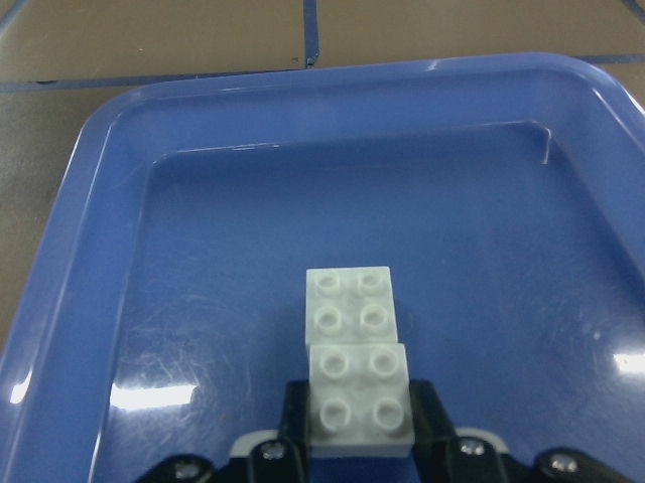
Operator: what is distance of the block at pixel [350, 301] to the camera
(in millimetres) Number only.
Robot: 171
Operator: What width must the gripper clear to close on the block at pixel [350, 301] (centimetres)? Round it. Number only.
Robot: 3
